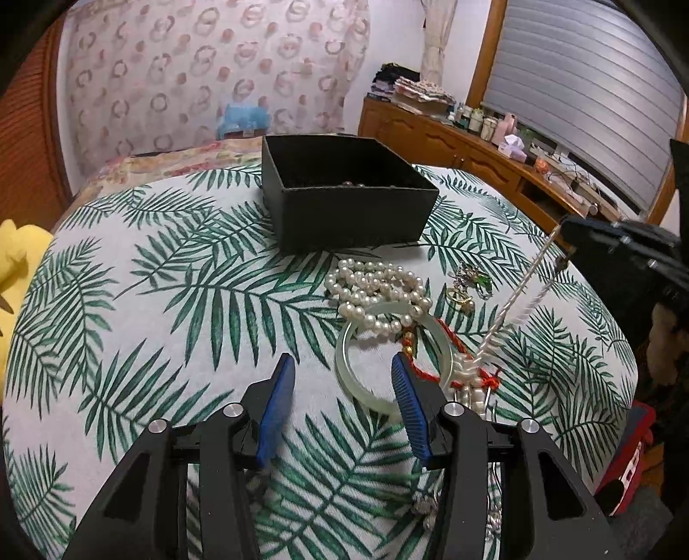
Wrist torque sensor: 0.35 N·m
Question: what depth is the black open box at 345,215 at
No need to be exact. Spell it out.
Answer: eighteen centimetres

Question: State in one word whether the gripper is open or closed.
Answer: Open

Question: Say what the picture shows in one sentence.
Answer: A gripper is positioned over jewellery and an open black box on a leaf-patterned cloth in a furnished room.

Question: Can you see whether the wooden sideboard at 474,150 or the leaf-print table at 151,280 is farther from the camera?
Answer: the wooden sideboard

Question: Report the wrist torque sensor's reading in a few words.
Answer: 0.35 N·m

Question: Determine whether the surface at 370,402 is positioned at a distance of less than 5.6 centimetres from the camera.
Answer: no

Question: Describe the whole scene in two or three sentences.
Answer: A gripper with blue-padded jaws reaches over a surface covered in a white cloth with a green leaf print, where a pale green ring-shaped bangle, pearl-like beads and other jewellery lie in front of an open black box. Another dark mechanical arm comes in from the right, with a strand of jewellery hanging near it. Behind are a patterned curtain, a wooden cabinet cluttered with items and a window with a grey blind.

